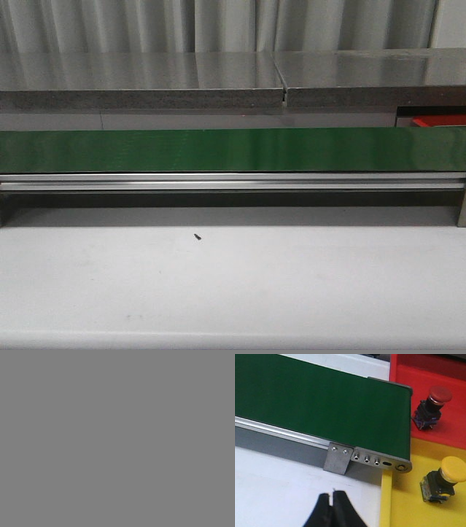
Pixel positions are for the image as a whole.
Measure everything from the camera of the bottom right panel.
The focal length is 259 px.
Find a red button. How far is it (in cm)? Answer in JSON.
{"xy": [432, 404], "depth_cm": 43.3}
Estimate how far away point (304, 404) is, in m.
0.379
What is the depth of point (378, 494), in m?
0.387
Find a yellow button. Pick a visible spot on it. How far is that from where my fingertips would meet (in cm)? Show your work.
Where the fingertips would meet: pixel (334, 512), depth ≈ 11.7 cm
Yellow button: pixel (446, 476), depth ≈ 33.7 cm
Forward = object depth - fingertip depth = 33.7 - 11.7 = 22.0 cm
Right of the fingertips ≈ 14.4 cm
Down from the fingertips ≈ 1.2 cm
Straight-line distance = √(forward² + right² + down²) = √(22.0² + 14.4² + 1.2²) = 26.3 cm
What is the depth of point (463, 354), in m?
0.529
